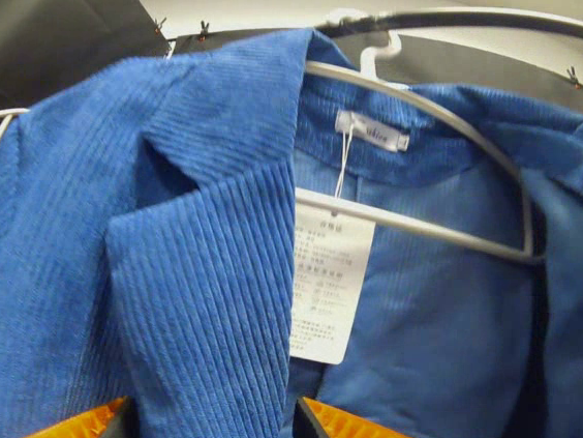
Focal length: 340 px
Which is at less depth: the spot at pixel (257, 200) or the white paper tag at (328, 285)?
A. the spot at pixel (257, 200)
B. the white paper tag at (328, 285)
A
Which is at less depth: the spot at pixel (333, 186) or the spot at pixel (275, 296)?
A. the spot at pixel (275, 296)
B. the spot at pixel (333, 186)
A
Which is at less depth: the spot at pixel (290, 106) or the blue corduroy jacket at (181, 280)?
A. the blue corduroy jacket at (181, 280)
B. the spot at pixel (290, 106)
A
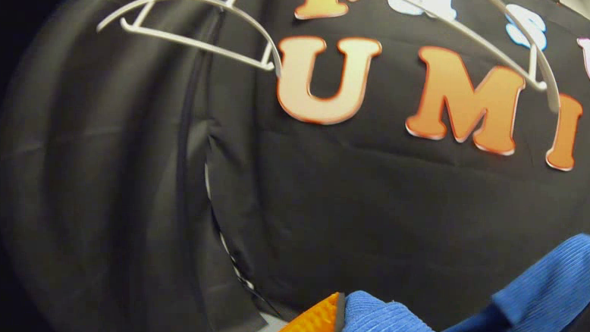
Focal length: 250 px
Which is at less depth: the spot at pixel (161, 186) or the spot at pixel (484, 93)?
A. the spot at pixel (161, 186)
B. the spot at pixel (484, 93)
B
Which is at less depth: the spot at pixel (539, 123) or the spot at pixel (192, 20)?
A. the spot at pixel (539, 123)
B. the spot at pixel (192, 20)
A
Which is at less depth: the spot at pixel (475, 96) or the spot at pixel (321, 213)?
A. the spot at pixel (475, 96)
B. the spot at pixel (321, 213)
A
